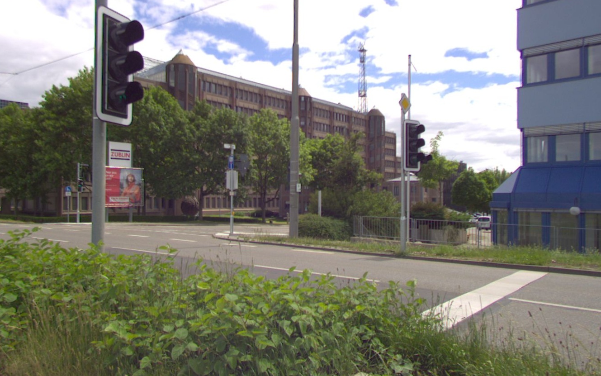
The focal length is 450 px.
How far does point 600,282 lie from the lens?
27.4ft

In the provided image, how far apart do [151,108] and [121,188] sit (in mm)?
8521

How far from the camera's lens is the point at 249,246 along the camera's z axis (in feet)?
48.8

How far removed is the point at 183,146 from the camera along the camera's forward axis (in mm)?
44360

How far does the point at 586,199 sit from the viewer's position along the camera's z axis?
1931 cm

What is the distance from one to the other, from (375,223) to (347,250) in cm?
1100

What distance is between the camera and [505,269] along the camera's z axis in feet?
31.3

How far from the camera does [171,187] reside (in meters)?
40.2

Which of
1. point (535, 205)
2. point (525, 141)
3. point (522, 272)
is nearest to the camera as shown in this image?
point (522, 272)

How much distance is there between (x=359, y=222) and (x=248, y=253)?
36.5 feet

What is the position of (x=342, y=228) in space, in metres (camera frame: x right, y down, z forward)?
(1.95, 1.91, 21.83)

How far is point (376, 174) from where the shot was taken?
25104 millimetres

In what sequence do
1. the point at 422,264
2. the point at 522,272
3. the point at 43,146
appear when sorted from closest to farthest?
the point at 522,272, the point at 422,264, the point at 43,146

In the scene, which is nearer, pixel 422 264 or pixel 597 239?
pixel 422 264

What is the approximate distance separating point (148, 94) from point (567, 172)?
1355 inches

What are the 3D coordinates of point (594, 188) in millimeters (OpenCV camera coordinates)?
(11963, 30, 19267)

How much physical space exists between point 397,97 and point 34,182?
4041cm

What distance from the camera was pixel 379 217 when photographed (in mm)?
19534

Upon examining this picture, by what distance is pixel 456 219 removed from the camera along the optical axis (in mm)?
34060

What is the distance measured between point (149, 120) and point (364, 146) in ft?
97.6

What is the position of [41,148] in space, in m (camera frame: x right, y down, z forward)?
(-25.56, -3.76, 42.84)
